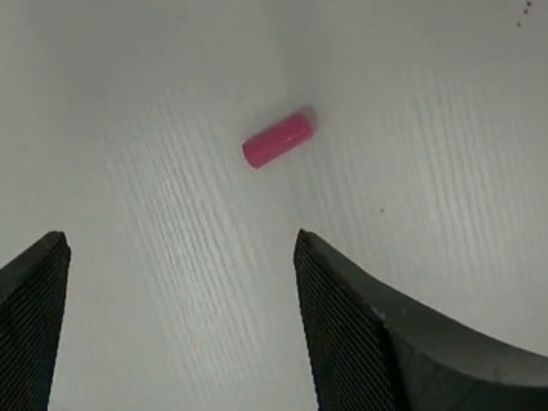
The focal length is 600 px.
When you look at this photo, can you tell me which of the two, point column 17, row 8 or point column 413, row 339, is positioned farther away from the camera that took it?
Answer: In terms of distance to the camera, between point column 17, row 8 and point column 413, row 339 the larger belongs to point column 17, row 8.
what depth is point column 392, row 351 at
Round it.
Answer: From the viewpoint of this photo, point column 392, row 351 is 8 cm away.
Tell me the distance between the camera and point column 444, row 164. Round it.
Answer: From the look of it, point column 444, row 164 is 27 cm from the camera.
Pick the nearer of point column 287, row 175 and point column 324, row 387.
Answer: Comparing point column 287, row 175 with point column 324, row 387, the nearer to the camera is point column 324, row 387.
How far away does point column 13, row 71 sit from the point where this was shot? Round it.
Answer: The depth at point column 13, row 71 is 28 cm.
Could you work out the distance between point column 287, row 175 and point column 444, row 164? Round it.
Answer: The distance separating point column 287, row 175 and point column 444, row 164 is roughly 7 cm.
